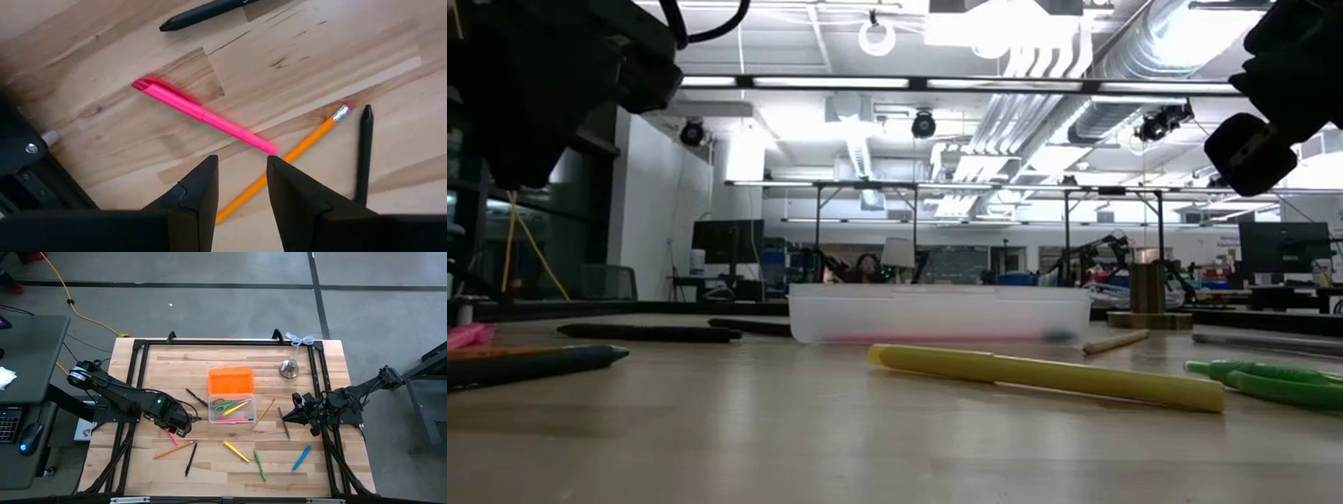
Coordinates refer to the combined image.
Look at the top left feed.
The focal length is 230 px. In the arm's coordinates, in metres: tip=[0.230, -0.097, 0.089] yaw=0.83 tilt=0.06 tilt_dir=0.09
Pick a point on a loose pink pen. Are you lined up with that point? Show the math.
Loose pink pen: pixel (203, 114)
Spot straight below the gripper: (232, 108)
Error right in the picture ≈ -0.026 m
Error up in the picture ≈ -0.003 m
Picture right, in the arm's axes = (cos(yaw), sin(yaw)) = (cos(0.83), sin(0.83)) = (0.675, 0.738)
Picture up, in the arm's axes = (-sin(yaw), cos(yaw)) = (-0.738, 0.675)
Move = error right × picture right + error up × picture up = -0.026 × (0.675, 0.738) + (-0.003) × (-0.738, 0.675) = (-0.015, -0.021) m
Target = tip + move = (0.230, -0.097) + (-0.015, -0.021) = (0.215, -0.118) m
Length of the move = √((-0.015)² + (-0.021)²) = 0.026 m
Lined up (within 0.02 m)? 0.026 ≥ 0.02, so no
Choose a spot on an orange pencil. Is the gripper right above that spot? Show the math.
Orange pencil: pixel (293, 157)
Spot straight below the gripper: (232, 108)
Error right in the picture ≈ 0.057 m
Error up in the picture ≈ -0.046 m
Picture right, in the arm's axes = (cos(yaw), sin(yaw)) = (cos(0.83), sin(0.83)) = (0.675, 0.738)
Picture up, in the arm's axes = (-sin(yaw), cos(yaw)) = (-0.738, 0.675)
Move = error right × picture right + error up × picture up = 0.057 × (0.675, 0.738) + (-0.046) × (-0.738, 0.675) = (0.072, 0.011) m
Target = tip + move = (0.230, -0.097) + (0.072, 0.011) = (0.302, -0.086) m
Length of the move = √(0.072² + 0.011²) = 0.073 m
Lined up (within 0.02 m)? 0.073 ≥ 0.02, so no
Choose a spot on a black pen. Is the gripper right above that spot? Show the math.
Black pen: pixel (363, 151)
Spot straight below the gripper: (232, 108)
Error right in the picture ≈ 0.119 m
Error up in the picture ≈ -0.039 m
Picture right, in the arm's axes = (cos(yaw), sin(yaw)) = (cos(0.83), sin(0.83)) = (0.675, 0.738)
Picture up, in the arm's axes = (-sin(yaw), cos(yaw)) = (-0.738, 0.675)
Move = error right × picture right + error up × picture up = 0.119 × (0.675, 0.738) + (-0.039) × (-0.738, 0.675) = (0.109, 0.061) m
Target = tip + move = (0.230, -0.097) + (0.109, 0.061) = (0.339, -0.036) m
Length of the move = √(0.109² + 0.061²) = 0.125 m
Lined up (within 0.02 m)? 0.125 ≥ 0.02, so no
